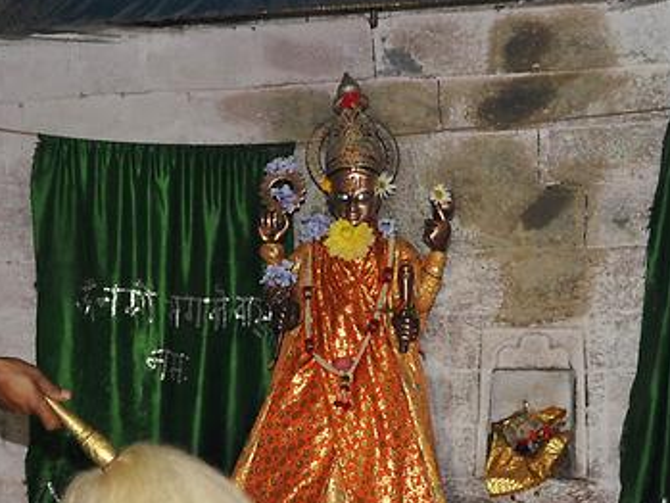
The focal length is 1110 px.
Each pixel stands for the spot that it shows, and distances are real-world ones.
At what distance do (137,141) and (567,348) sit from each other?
7.89 ft

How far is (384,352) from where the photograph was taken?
4.96m

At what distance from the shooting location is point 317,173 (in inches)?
213

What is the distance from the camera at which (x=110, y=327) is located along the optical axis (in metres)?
5.63

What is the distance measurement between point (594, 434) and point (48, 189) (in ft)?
9.83

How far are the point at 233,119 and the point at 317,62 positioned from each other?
507 millimetres

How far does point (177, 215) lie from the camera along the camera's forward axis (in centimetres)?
567

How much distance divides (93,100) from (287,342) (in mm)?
1780

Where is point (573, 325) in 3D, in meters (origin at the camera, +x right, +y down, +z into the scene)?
(1.14, 0.37, 5.64)

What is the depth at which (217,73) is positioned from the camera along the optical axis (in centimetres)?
580

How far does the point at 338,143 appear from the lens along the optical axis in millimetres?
5119

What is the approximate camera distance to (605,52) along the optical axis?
18.6 feet

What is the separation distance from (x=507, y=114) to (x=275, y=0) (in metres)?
1.49

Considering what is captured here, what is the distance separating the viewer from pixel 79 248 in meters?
5.67

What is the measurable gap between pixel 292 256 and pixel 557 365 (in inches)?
57.4

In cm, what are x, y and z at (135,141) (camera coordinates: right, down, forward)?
(-105, -58, 580)

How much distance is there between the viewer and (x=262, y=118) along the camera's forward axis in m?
5.78

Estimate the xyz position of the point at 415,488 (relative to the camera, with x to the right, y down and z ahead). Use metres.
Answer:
(0.34, 1.01, 4.74)
